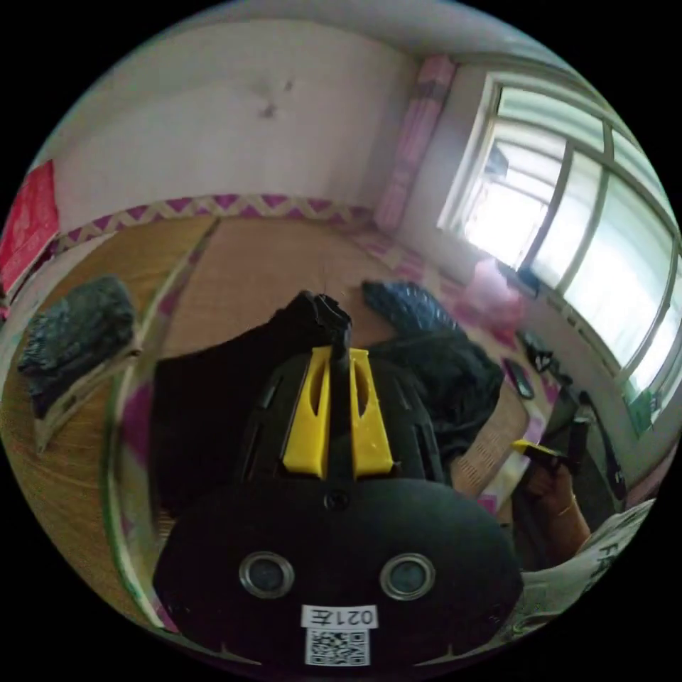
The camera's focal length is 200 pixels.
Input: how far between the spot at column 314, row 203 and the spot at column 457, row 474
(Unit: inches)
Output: ~83.4 in
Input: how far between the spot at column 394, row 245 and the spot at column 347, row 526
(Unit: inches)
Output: ~73.5 in
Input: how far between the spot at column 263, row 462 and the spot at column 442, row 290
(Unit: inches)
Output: ~49.5 in
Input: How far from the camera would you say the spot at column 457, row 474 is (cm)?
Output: ~31.9 cm
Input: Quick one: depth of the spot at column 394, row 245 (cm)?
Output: ~159.9 cm
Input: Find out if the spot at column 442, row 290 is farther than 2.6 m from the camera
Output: no
